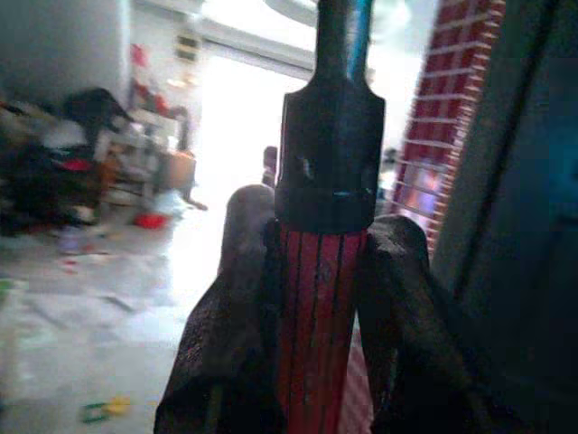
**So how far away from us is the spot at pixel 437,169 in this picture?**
The camera is 79.3 centimeters from the spot at pixel 437,169.

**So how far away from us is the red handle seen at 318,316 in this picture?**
The camera is 8.5 centimeters from the red handle seen at 318,316.

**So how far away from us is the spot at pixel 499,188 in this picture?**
The camera is 74.2 centimeters from the spot at pixel 499,188.

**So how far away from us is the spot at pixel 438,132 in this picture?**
The camera is 80.6 centimeters from the spot at pixel 438,132.

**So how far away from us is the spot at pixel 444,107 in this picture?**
The camera is 79.5 centimeters from the spot at pixel 444,107.

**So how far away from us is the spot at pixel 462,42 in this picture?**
The camera is 75.7 centimeters from the spot at pixel 462,42.

